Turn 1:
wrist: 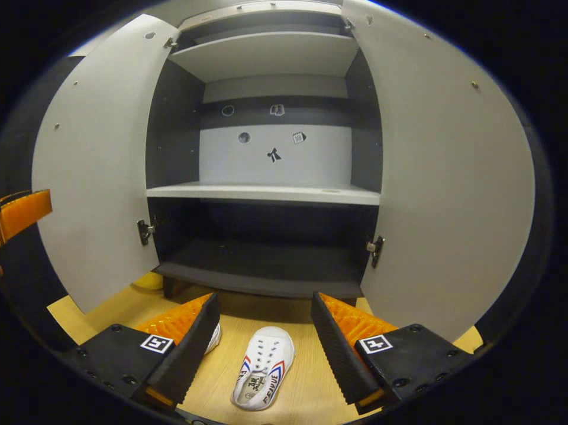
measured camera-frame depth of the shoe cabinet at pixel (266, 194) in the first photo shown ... 30.5 cm
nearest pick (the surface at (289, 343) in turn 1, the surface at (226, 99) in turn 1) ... the surface at (289, 343) in turn 1
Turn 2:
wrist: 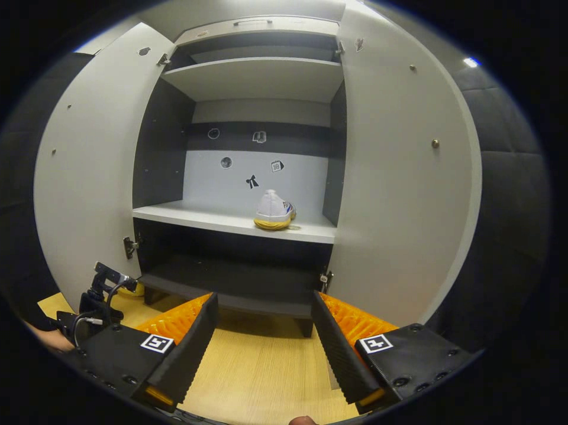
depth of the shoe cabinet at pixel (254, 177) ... 59.4 cm
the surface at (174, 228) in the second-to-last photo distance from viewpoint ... 43.7 cm
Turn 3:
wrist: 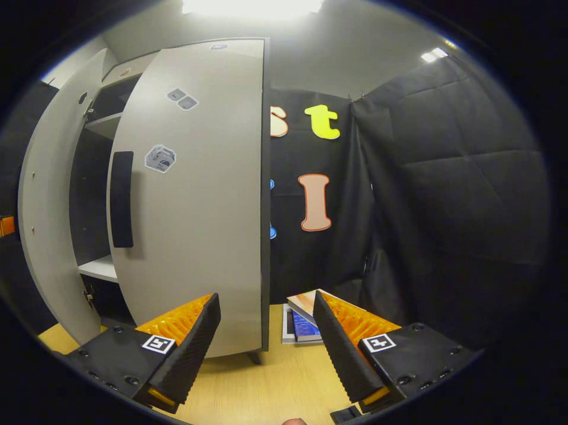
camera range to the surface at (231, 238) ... 28.3 cm
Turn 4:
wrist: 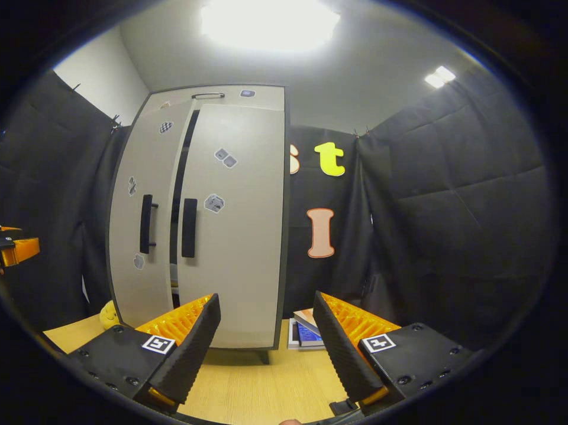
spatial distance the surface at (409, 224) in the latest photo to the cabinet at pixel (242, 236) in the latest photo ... 74.4 cm
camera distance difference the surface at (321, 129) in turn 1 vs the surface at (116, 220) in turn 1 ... 27.9 cm
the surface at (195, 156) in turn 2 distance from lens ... 57.4 cm
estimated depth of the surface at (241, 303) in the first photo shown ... 40.7 cm
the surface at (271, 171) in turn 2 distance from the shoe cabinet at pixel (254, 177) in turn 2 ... 5.9 cm
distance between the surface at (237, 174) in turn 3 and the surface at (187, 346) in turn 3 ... 26.6 cm
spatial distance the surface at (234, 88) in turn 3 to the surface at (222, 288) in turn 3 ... 41.1 cm
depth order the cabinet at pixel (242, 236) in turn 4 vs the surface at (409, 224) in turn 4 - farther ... the surface at (409, 224) in turn 4
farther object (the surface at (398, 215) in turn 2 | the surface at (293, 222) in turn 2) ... the surface at (293, 222) in turn 2
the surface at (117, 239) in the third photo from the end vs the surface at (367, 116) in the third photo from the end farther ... the surface at (117, 239) in the third photo from the end
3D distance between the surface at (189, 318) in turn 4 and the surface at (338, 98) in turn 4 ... 183.7 cm
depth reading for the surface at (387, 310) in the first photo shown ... 20.7 cm
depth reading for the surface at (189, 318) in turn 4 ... 9.3 cm
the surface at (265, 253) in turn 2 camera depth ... 61.5 cm
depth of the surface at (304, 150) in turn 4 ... 118.5 cm
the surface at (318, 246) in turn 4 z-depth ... 103.1 cm
